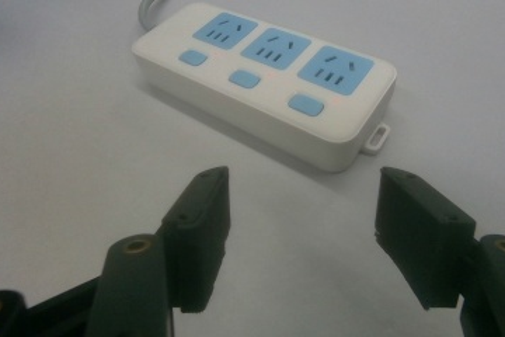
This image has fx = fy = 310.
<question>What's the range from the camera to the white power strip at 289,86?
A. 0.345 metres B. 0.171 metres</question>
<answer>B</answer>
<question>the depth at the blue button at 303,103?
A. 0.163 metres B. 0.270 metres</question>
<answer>A</answer>
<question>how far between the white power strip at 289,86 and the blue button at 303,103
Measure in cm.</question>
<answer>1.6 centimetres</answer>
